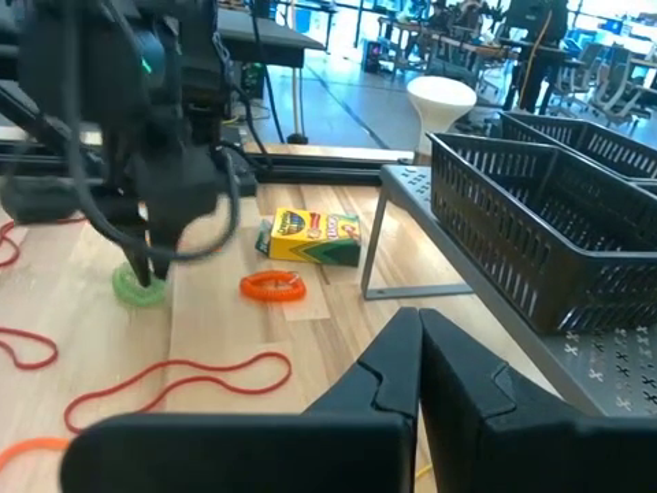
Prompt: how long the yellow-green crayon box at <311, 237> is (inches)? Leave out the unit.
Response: 4.5

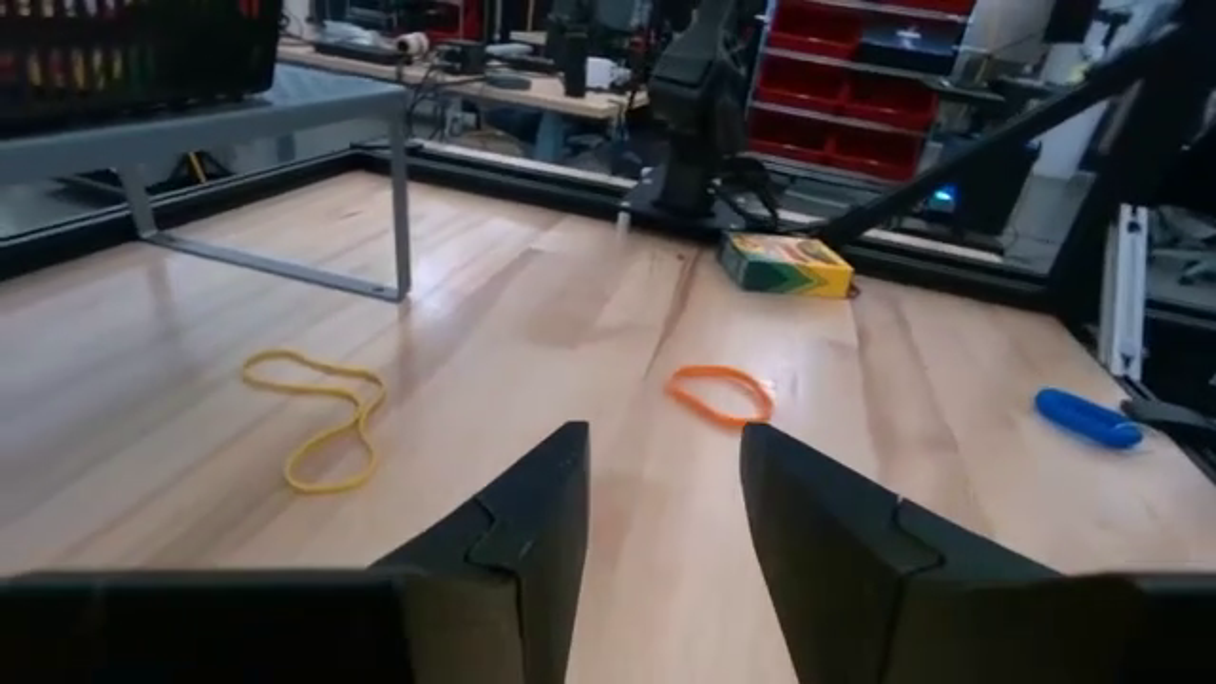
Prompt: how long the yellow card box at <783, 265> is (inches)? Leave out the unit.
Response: 4.3

